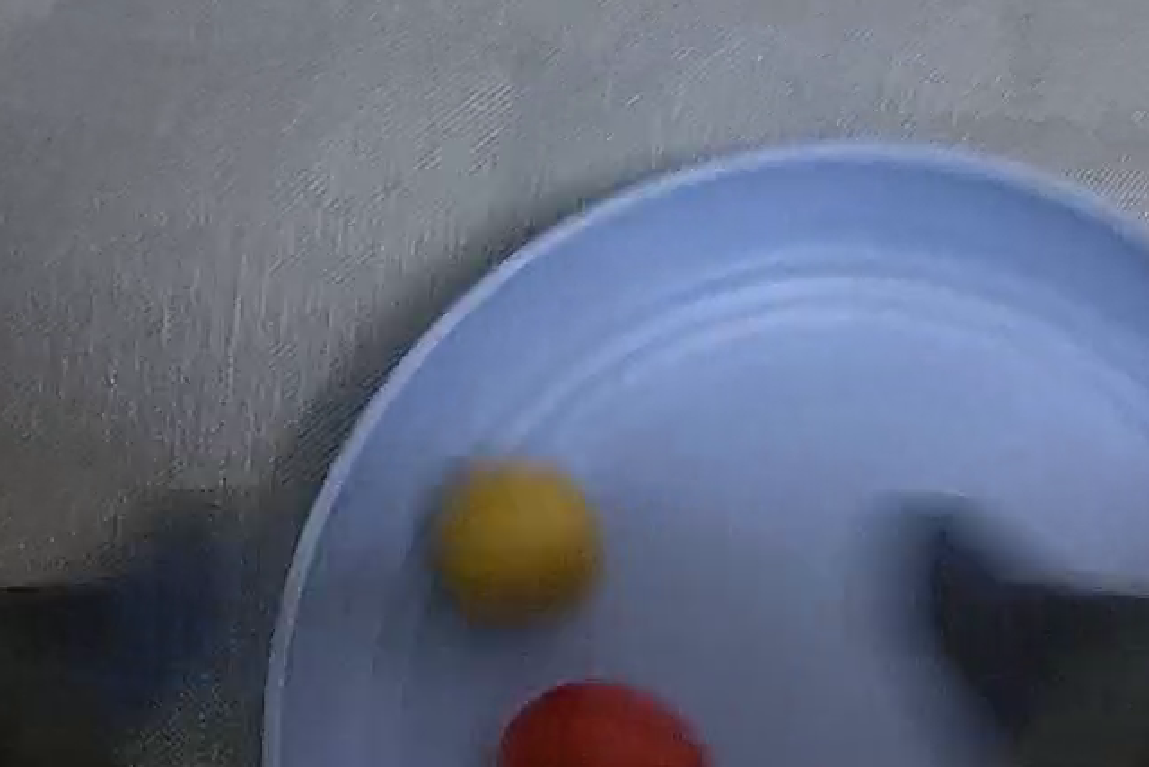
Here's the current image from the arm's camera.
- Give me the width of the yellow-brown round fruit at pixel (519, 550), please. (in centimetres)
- about 2.5 centimeters
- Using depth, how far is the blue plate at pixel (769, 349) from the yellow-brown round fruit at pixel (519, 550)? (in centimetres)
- about 5.9 centimeters
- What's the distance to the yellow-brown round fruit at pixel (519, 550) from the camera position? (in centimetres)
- about 19.7 centimeters
